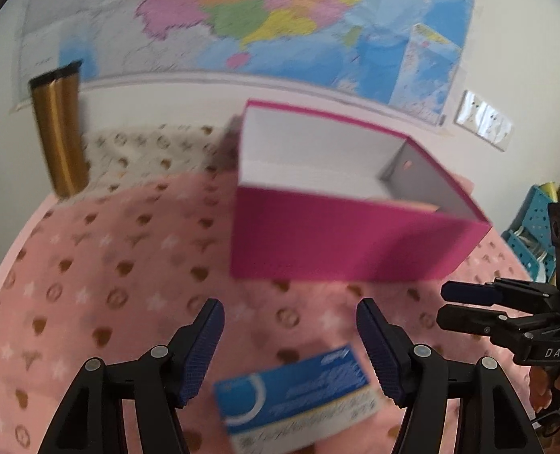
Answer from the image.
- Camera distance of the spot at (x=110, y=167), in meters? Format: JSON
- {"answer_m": 0.344}
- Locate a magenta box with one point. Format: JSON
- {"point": [341, 241]}
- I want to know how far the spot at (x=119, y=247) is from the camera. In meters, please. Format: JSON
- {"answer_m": 0.229}
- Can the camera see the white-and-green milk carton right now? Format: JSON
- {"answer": false}
